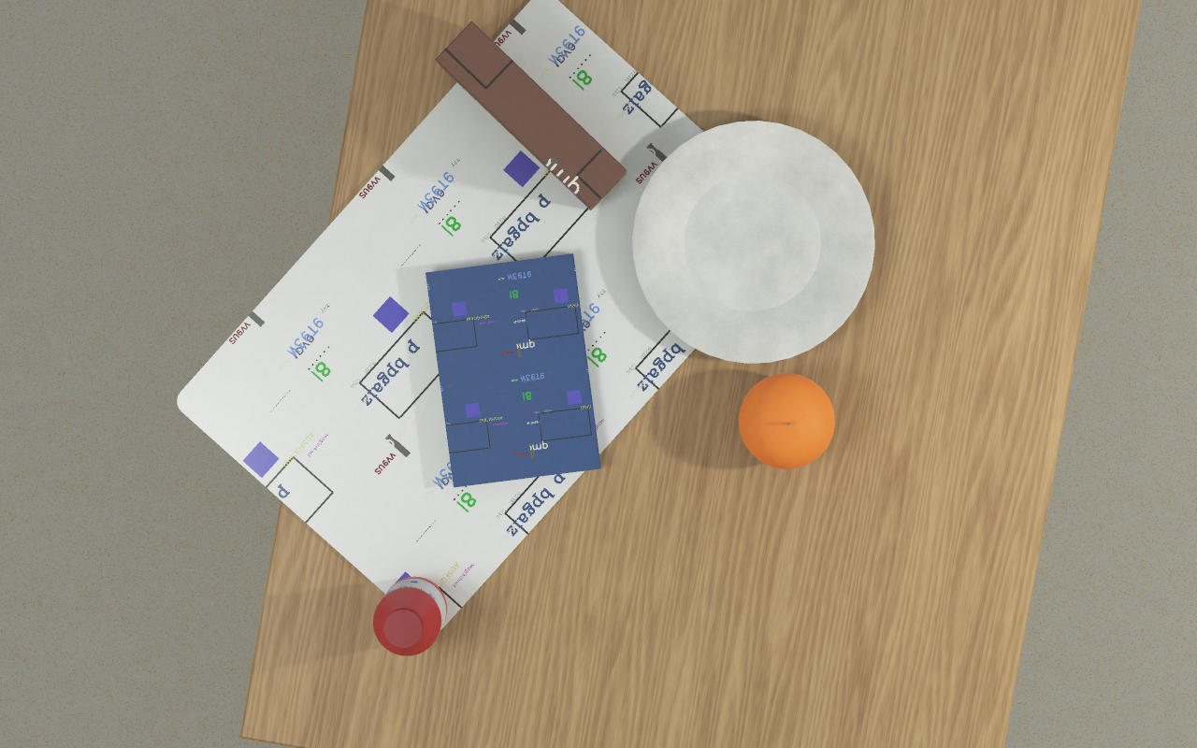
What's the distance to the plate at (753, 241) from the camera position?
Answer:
It's about 2.18 m away.
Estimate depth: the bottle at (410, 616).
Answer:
Depth: 2.07 m.
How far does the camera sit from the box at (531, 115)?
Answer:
Roughly 2.09 m.
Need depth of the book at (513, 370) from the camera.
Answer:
Estimated at 2.17 m.
